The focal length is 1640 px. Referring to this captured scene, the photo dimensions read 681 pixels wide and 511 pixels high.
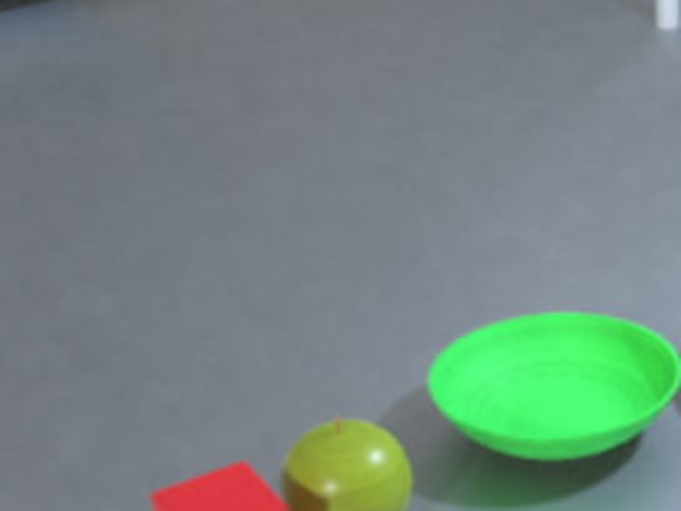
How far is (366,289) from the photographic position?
138.7cm

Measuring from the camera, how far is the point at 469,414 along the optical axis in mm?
1158

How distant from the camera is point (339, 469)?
101.2cm

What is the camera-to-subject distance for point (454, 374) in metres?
1.179

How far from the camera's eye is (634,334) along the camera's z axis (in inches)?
46.59
